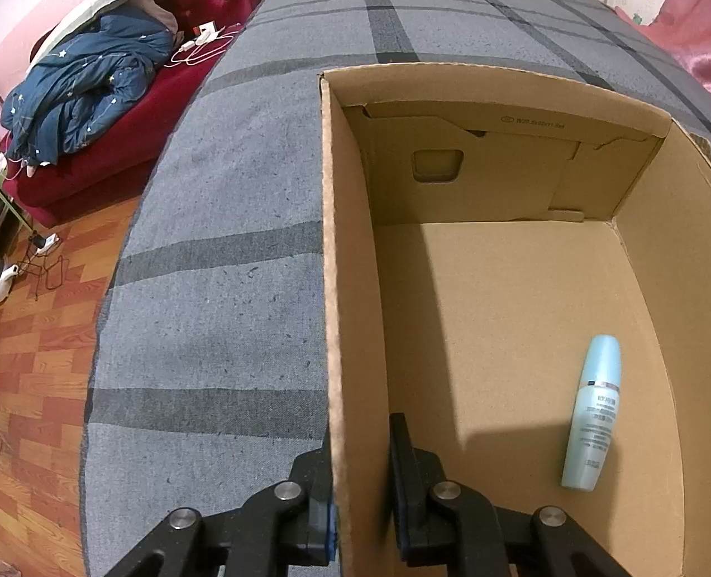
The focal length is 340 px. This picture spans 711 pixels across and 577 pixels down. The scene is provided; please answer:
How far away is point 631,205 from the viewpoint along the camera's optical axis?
19.0 cm

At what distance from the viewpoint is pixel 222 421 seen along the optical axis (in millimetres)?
174

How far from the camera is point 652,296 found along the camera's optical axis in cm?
17.7

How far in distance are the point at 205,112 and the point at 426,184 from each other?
1.017 ft

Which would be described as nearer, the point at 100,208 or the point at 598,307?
the point at 598,307

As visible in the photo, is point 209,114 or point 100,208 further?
point 100,208

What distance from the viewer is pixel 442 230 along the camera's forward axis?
0.727 feet

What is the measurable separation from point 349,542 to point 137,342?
215 millimetres

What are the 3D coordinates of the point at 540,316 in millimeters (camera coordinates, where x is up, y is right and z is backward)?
(-14, 112, -187)

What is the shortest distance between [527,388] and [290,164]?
0.786ft

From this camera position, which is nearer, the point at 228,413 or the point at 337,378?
the point at 337,378

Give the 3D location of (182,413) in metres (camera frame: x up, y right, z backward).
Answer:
(-0.071, -0.104, -0.178)

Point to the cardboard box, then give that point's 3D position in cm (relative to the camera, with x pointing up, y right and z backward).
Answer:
(333, 285), at (0.1, -0.5, -8.3)

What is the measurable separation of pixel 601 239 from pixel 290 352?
237mm

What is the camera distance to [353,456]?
6.9 cm

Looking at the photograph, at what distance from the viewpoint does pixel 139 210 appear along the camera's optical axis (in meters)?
0.281

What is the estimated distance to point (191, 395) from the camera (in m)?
0.182

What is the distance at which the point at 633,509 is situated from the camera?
0.121 m
